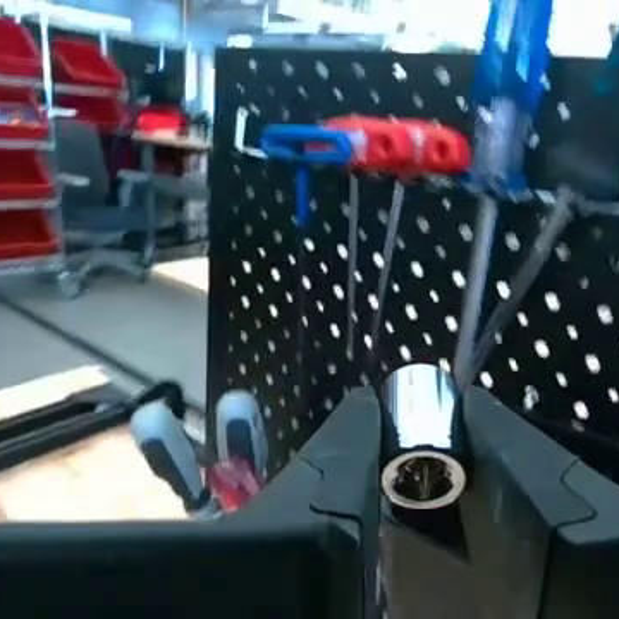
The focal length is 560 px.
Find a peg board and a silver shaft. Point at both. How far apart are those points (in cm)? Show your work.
Peg board: pixel (583, 363), depth ≈ 27.5 cm
Silver shaft: pixel (489, 208), depth ≈ 26.2 cm
Difference in the image plane ≈ 9.0 cm
Depth difference = 27.5 - 26.2 = 1.3 cm
Straight-line distance = √(difference in the image plane² + depth difference²) = √(9.0² + 1.3²) = 9.1 cm
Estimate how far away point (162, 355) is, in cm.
275.2
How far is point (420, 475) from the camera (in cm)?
8.9
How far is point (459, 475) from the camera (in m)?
0.09
